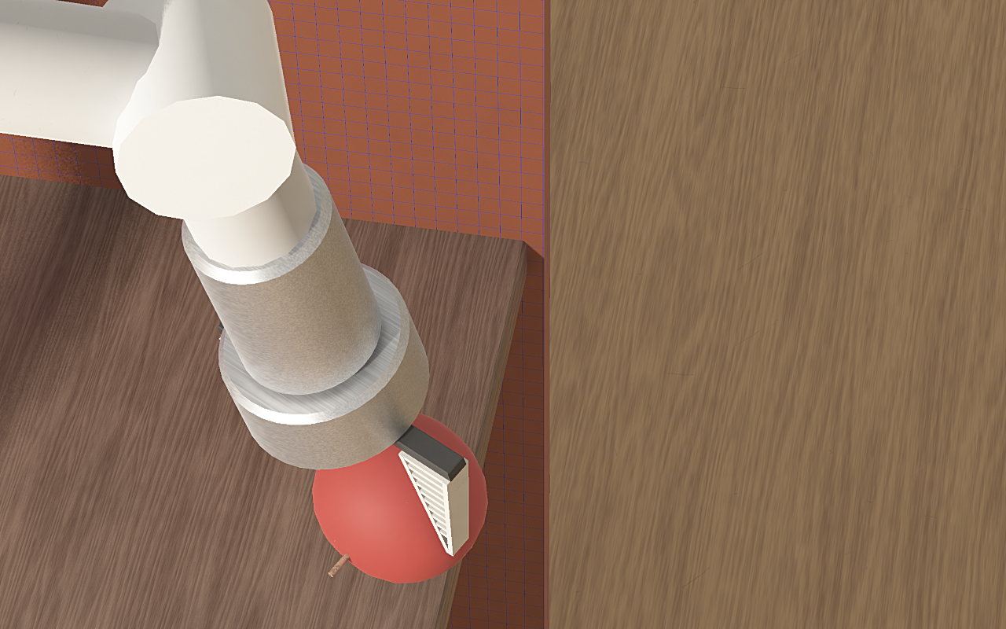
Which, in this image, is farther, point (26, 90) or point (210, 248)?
point (210, 248)

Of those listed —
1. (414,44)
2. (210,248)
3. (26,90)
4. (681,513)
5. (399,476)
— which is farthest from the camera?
(681,513)

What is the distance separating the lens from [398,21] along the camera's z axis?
5.584ft

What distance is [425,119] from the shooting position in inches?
69.15

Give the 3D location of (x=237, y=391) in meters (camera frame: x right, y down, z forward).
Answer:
(-0.095, 0.028, 1.148)

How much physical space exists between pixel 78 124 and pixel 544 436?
96.9 cm

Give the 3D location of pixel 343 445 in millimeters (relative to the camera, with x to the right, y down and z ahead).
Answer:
(-57, 47, 1150)

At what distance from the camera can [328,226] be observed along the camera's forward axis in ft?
3.562

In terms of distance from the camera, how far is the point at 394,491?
1.221 metres

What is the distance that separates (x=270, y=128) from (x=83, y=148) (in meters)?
0.834

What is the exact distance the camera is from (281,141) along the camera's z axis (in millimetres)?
1014

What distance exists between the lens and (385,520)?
1.222 meters

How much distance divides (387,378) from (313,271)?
2.69 inches

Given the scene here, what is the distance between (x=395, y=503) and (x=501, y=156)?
57.2 cm

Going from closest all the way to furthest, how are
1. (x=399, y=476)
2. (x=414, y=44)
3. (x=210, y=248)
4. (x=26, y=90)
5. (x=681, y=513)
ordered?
(x=26, y=90)
(x=210, y=248)
(x=399, y=476)
(x=414, y=44)
(x=681, y=513)

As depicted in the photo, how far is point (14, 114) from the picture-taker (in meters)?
1.001

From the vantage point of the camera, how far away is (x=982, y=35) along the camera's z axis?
9.462 feet

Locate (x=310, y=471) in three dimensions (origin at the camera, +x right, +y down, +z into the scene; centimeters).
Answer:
(-10.2, 8.4, 171.6)

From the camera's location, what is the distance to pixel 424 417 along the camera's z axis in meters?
1.246

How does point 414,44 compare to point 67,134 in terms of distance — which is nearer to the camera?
point 67,134

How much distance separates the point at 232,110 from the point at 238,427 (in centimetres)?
74.8

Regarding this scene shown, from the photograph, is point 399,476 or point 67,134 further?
point 399,476
